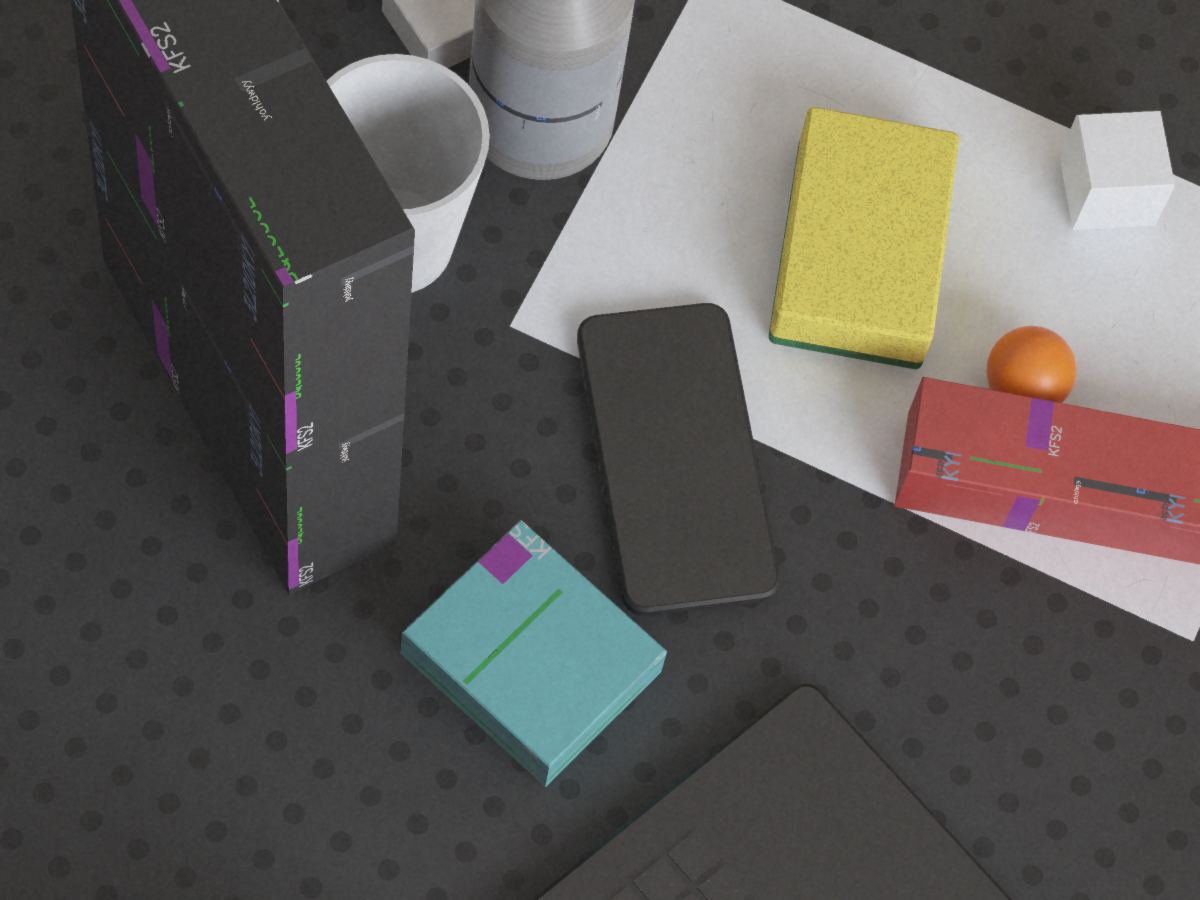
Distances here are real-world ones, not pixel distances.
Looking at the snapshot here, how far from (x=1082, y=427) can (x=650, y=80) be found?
26.7 centimetres

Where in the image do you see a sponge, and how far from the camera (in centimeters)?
[865,238], 145.7 centimeters

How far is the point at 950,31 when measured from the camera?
1543 mm

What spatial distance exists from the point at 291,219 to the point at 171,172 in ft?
0.319

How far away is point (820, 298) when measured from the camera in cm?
144.3

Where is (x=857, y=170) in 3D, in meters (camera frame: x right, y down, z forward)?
(0.116, -0.126, 1.471)

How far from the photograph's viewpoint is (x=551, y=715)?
135.8cm

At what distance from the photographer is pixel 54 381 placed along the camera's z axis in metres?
1.432

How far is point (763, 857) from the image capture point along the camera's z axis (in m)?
1.356

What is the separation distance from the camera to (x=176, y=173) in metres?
1.217

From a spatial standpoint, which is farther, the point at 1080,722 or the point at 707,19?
the point at 707,19

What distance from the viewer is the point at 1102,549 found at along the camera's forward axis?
1.439 metres

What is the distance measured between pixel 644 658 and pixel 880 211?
0.241 m

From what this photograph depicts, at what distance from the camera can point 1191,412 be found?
1470 mm

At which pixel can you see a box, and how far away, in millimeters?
(532, 652), 1369 millimeters

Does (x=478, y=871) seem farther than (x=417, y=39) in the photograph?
No

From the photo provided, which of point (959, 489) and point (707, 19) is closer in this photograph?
point (959, 489)

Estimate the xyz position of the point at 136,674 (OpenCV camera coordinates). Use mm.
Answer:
(-196, 95, 1380)

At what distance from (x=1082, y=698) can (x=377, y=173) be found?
0.435 meters
